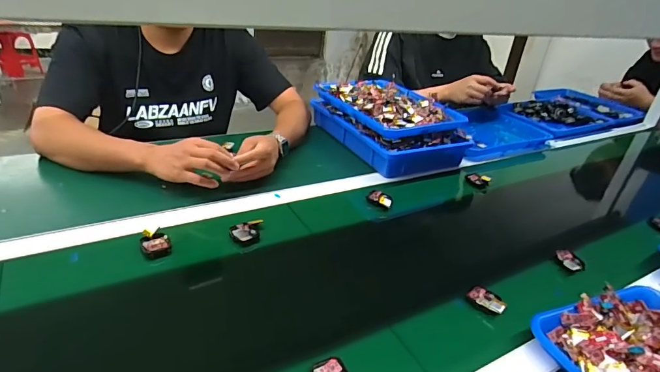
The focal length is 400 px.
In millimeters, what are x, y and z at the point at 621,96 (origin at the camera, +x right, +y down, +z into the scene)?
(1130, -345, 1554)

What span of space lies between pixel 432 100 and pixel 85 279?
0.809 meters

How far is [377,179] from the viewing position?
2.746ft

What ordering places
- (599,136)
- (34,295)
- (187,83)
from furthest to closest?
(599,136) > (187,83) > (34,295)

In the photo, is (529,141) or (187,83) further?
(529,141)

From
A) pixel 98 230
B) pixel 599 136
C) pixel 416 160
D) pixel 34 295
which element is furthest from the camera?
pixel 599 136

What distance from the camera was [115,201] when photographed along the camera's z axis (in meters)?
0.687

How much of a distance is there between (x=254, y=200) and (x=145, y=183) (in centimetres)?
20.8

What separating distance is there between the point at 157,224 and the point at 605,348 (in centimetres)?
60.0

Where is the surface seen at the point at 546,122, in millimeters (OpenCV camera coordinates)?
(699, -205, 1297)

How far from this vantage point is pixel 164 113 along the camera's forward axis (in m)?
0.957

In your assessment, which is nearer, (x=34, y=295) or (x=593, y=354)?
(x=593, y=354)

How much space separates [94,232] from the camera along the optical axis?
23.02 inches

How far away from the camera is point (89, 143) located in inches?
28.37

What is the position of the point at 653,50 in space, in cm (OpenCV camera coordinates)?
(126.8, -53.0, 157.1)

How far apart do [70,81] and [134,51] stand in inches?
5.73

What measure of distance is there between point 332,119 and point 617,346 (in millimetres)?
697

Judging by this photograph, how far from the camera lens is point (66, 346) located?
72.3 cm

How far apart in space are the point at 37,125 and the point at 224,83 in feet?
1.312

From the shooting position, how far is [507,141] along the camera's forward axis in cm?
107.1

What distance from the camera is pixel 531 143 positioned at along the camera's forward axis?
3.647 ft

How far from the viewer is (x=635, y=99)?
5.034 ft
